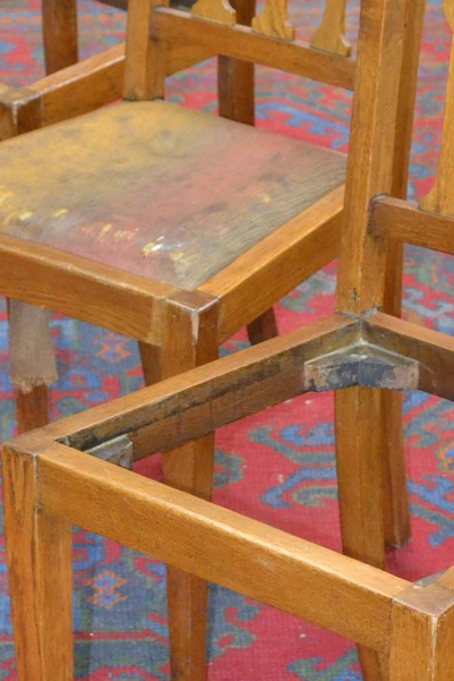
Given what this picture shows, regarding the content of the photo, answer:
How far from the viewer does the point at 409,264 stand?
9.77ft

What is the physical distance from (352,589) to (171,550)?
188 mm

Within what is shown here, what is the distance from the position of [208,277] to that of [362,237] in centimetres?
18

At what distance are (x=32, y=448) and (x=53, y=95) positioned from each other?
787 mm

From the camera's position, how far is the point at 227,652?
85.2 inches

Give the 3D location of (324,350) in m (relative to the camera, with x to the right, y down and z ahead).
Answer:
(0.09, 0.01, 1.83)

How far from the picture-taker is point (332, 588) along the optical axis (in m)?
1.49

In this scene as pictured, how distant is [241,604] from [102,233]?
532 mm

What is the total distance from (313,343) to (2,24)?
2.17 meters

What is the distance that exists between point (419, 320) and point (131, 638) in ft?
2.64

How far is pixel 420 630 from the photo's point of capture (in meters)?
1.43

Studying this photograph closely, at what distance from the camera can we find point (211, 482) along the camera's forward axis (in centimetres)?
190

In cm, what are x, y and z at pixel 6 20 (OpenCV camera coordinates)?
(-45, -65, 383)

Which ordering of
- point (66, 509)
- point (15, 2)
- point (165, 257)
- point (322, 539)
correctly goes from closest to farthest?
point (66, 509), point (165, 257), point (322, 539), point (15, 2)

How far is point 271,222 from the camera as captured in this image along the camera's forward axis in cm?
202

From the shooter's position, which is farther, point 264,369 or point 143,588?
point 143,588

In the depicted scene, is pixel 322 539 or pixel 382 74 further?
pixel 322 539

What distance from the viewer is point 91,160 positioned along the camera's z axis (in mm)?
2125

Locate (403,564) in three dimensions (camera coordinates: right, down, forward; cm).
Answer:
(21, 27, 229)

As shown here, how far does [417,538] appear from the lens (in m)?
2.34

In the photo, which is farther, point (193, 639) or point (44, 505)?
point (193, 639)

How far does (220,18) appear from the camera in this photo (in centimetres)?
217

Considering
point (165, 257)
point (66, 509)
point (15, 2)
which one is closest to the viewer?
point (66, 509)
